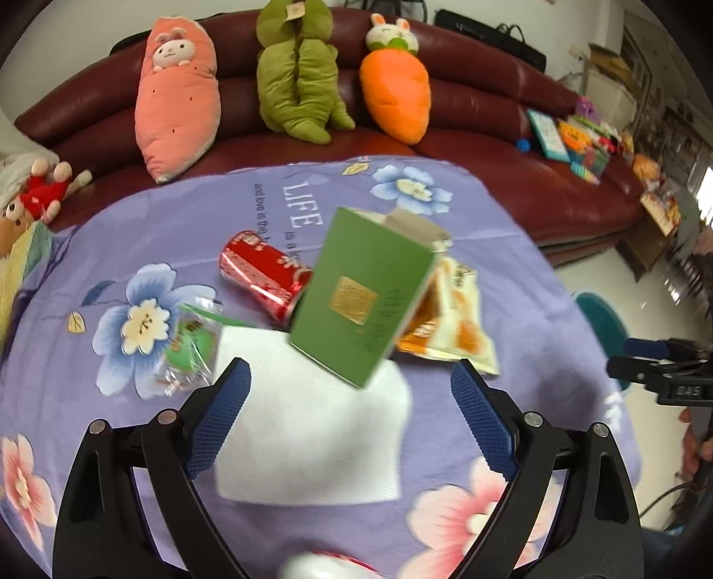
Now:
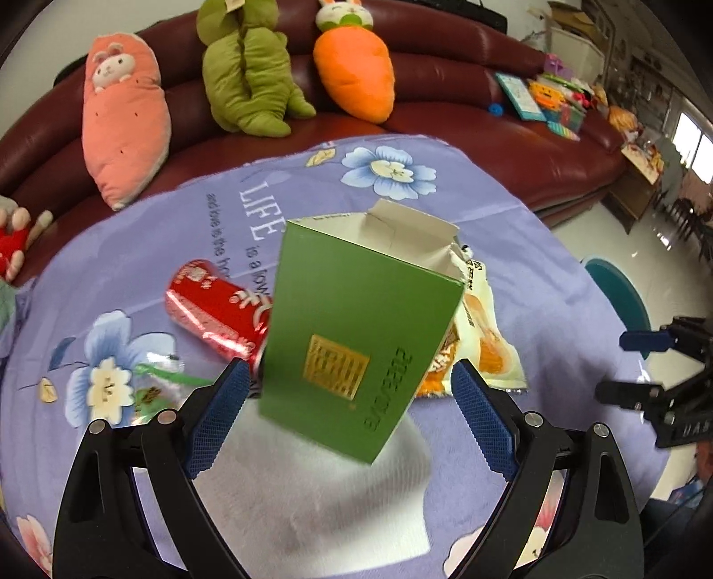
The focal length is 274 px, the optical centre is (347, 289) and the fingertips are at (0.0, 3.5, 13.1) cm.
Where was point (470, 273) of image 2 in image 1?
[460, 274]
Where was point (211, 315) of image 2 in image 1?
[260, 270]
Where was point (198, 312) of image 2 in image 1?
[247, 268]
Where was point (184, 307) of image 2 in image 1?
[234, 264]
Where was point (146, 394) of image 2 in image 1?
[189, 324]
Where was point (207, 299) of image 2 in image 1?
[258, 259]
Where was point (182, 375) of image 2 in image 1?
[220, 316]
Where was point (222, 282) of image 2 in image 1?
[271, 248]
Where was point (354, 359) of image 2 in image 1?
[368, 294]
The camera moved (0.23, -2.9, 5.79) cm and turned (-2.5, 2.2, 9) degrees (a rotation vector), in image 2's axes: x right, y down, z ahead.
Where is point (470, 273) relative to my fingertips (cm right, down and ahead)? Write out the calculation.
Match in image 1: (460, 274)
Lens distortion: small
Without the rotation = (460, 274) rotated by (2.5, -2.2, -9) degrees = (444, 246)
Parallax in y = 246 - 273 = -27 px
Pixels from centre = 246 - 289 = -43 px
Depth = (focal length * move down - pixels from centre * move ahead) / parallax = (274 * (-2.9) - (-43) * 5.79) / (-27) = (-794.6 - (-248.97)) / (-27) = -545.63 / (-27) = 20.2 cm
Right of the camera: about 9.8 cm
Down from the camera: about -1.2 cm
Offset = (right, down, depth) - fingertips = (9.8, -1.2, 20.2) - (0.0, 3.5, 13.1) = (9.8, -4.7, 7.1) cm
Would closing now pinch that exact spot? no
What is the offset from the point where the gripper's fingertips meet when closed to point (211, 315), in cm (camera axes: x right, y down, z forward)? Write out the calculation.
Match in image 1: (260, 270)
Lens distortion: too large to triangulate
Estimated depth: about 15.4 cm
Right of the camera: about -8.4 cm
Down from the camera: about 1.6 cm
Offset = (right, down, depth) - fingertips = (-8.4, 1.6, 15.4) - (0.0, 3.5, 13.1) = (-8.4, -1.9, 2.3) cm
Would closing now pinch that exact spot? no
